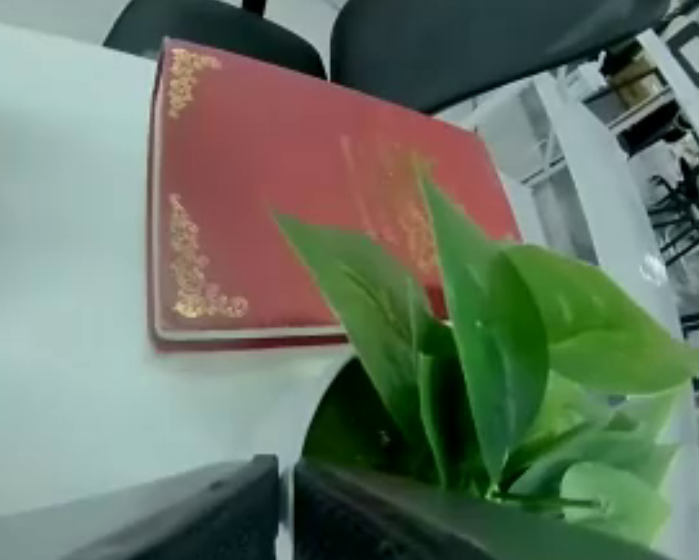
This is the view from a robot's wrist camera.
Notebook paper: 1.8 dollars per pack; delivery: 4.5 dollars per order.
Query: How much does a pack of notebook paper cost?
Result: A pack of notebook paper costs 1.8 dollars.
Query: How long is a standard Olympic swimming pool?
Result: A standard Olympic swimming pool is 50 metres long.
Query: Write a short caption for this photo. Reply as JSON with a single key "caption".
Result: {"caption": "A red book with gold decoration beside a leafy green plant on a white table"}
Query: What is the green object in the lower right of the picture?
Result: It is a leafy plant.
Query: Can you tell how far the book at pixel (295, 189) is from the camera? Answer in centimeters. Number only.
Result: 19.4
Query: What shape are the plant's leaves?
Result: Broad ovals with pointed tips
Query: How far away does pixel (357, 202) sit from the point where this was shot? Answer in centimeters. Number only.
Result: 21.7
